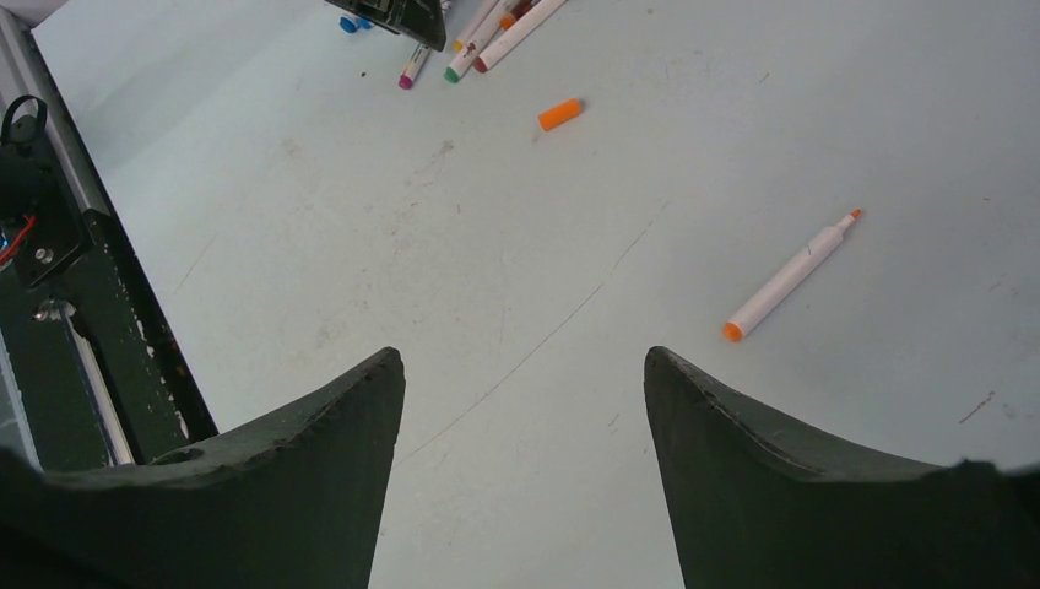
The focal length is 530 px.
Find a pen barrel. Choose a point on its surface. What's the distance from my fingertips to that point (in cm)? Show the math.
Where the fingertips would meet: pixel (521, 358), depth: about 14.9 cm
Pen barrel: pixel (824, 242), depth: about 31.8 cm
Forward = object depth - fingertip depth = 31.8 - 14.9 = 16.9 cm
Right of the fingertips: about 18.3 cm
Down from the fingertips: about -5.0 cm
Distance = sqrt(forward^2 + right^2 + down^2) = sqrt(16.9^2 + 18.3^2 + (-5.0)^2) = 25.4 cm
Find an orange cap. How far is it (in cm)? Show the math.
Location: (564, 111)
Edge pixels: (541, 123), (581, 103)
Size in pixels = sqrt((581 - 541)^2 + (123 - 103)^2) = 45 px
True size: about 3.2 cm
Depth = focal length * true size / size in pixels = 530 * 3.2 / 45 = 37.7 cm
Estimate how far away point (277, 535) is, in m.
0.075
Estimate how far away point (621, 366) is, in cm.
33.1
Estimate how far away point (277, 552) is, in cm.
7.5
